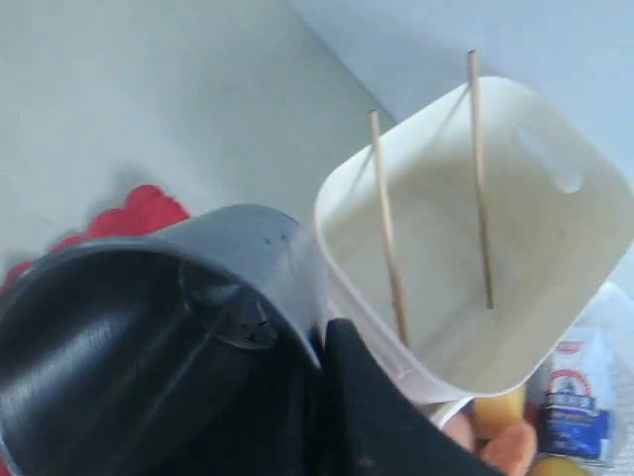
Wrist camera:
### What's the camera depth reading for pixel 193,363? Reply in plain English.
The depth is 0.159 meters.

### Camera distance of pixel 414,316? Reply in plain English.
0.450 meters.

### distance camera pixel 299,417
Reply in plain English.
0.075 meters from the camera.

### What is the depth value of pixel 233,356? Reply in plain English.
Maybe 0.169 meters.

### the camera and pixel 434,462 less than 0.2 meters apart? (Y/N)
Y.

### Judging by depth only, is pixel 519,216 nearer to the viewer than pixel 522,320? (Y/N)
N.

